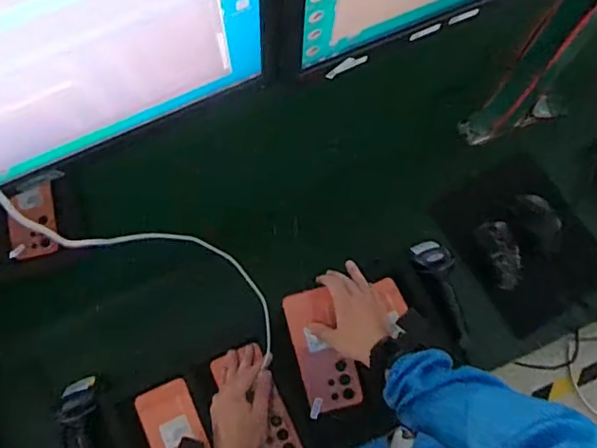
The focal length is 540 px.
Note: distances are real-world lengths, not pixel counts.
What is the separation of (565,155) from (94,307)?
800 millimetres

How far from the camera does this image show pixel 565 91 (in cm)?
89.1

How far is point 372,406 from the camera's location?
0.729 m

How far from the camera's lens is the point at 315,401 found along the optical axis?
744mm

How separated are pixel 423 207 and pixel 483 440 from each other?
1.442ft

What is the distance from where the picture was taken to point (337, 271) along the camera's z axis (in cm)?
78.5

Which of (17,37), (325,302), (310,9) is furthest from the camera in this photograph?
(325,302)

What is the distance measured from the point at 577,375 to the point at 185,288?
1134mm

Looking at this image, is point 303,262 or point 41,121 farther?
point 303,262

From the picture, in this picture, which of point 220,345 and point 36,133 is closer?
point 36,133

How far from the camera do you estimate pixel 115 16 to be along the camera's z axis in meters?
0.309

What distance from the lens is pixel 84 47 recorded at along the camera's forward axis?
32.6cm

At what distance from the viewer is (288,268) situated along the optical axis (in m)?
0.832

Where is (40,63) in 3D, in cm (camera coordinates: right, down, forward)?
(-15.4, -9.6, 32.1)

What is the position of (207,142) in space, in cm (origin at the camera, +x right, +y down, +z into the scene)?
(-15.1, -13.4, 89.0)

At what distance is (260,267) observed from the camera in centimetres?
84.9

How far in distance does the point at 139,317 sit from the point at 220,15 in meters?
0.590

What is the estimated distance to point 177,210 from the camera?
90.4cm

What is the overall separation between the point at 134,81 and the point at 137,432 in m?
0.558

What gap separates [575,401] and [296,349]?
0.975 m

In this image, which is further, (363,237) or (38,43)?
(363,237)

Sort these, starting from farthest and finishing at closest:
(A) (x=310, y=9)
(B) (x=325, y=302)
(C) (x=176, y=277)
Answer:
1. (C) (x=176, y=277)
2. (B) (x=325, y=302)
3. (A) (x=310, y=9)

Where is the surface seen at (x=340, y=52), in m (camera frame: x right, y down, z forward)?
(0.037, -0.152, 0.475)
